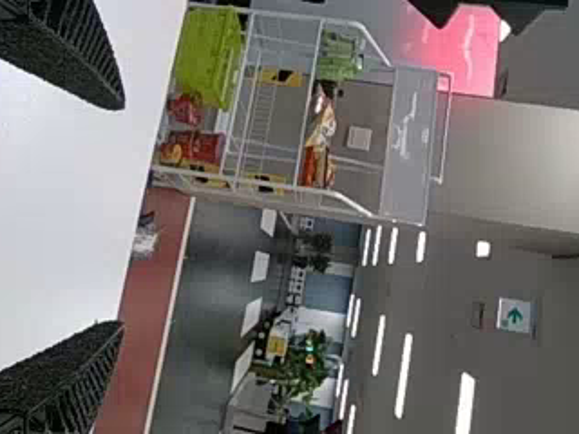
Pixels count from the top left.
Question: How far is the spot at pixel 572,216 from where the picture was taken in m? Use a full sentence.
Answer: The spot at pixel 572,216 is at a depth of 2.04 m.

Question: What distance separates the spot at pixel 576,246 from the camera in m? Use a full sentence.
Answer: From the viewpoint of this photo, the spot at pixel 576,246 is 2.33 m away.

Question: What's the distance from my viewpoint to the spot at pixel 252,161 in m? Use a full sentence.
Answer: The spot at pixel 252,161 is at a depth of 2.18 m.

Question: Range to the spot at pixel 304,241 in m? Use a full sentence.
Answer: In this image, the depth of the spot at pixel 304,241 is roughly 12.87 m.

